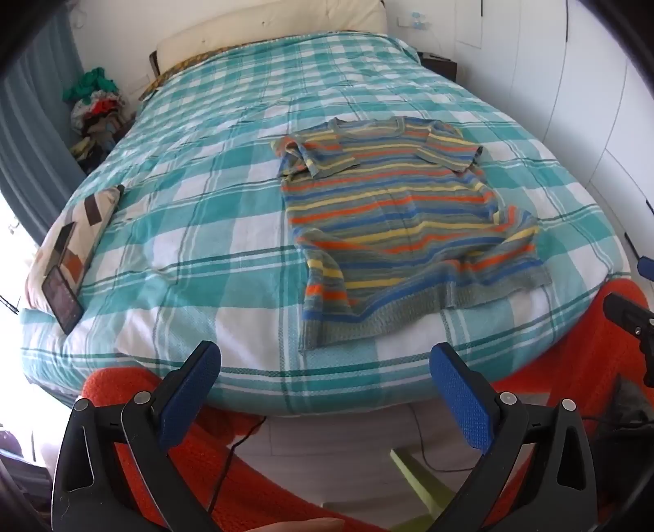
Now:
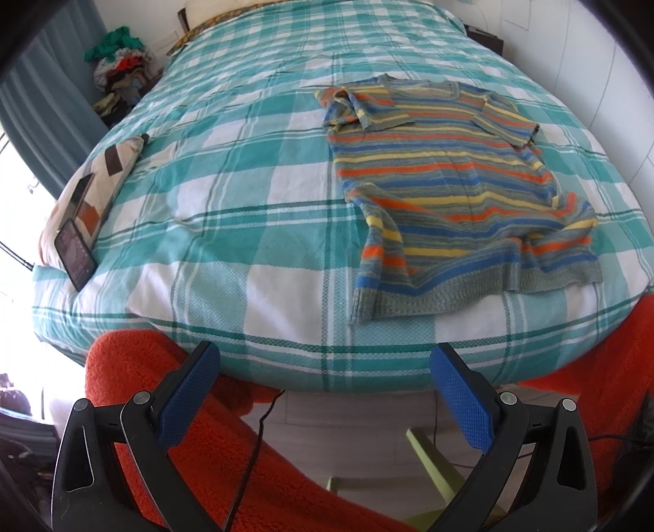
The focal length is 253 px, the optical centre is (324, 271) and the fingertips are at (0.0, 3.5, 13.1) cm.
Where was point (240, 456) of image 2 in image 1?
[217, 467]
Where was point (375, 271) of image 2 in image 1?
[316, 305]
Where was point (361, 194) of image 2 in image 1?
[305, 240]
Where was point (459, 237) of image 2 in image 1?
[397, 267]
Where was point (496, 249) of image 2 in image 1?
[429, 272]
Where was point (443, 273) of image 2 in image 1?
[379, 300]
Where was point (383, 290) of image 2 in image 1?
[327, 320]
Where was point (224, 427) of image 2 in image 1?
[203, 444]
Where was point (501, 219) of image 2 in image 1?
[437, 244]
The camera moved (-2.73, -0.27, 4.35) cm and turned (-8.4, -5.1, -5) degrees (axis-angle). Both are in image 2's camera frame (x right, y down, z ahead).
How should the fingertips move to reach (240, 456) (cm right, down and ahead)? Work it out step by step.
In image 1: (217, 467)
Lens distortion: too large to triangulate
Estimated depth ≈ 15.2 cm
Right of the camera ≈ -6.6 cm
Down from the camera ≈ 14.6 cm
From the fingertips = (right, down, depth) - fingertips = (-6.6, 14.6, 15.2) - (0.0, 3.5, 13.1) = (-6.6, 11.1, 2.1) cm
Between the fingers? no
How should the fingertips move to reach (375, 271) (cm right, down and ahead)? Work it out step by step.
In image 1: (316, 305)
Lens distortion: small
Corrected for the turn = (316, 305) rotated by (8.4, 5.1, 5) degrees = (337, 268)
Shift in x = 337 - 375 = -38 px
Pixels from centre = 337 - 324 = 13 px
Depth = (focal length × move right - pixels from centre × move ahead) / shift = (253 × (-2.73) - 13 × 4.35) / (-38) = (-690.69 - 56.55) / (-38) = -747.24 / (-38) = 19.7 cm
Right of the camera = (x - centre x) × depth / focal length = (375 - 324) × 19.7 / 253 = 4.0 cm
Down from the camera = (y - centre y) × depth / focal length = (271 - 271) × 19.7 / 253 = 0.0 cm
From the fingertips = (right, down, depth) - fingertips = (4.0, 0.0, 19.7) - (0.0, 3.5, 13.1) = (4.0, -3.5, 6.6) cm
Between the fingers? no
